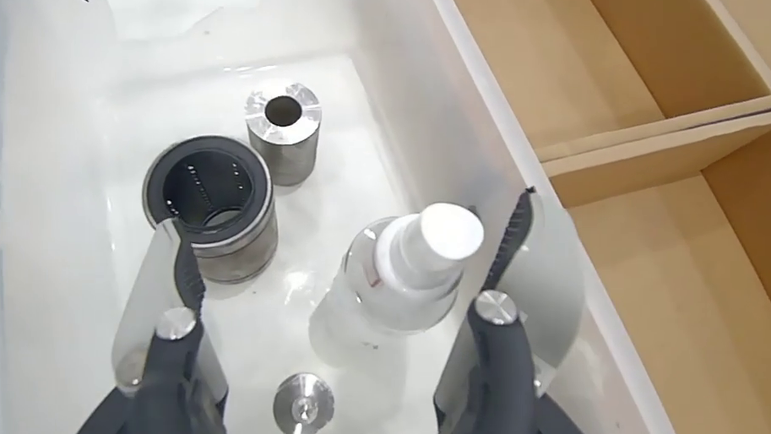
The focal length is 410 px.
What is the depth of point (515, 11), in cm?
31.1
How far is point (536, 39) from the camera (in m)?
0.30
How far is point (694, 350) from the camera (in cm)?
23.1
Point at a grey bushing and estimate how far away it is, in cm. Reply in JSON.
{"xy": [283, 132], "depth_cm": 19.7}
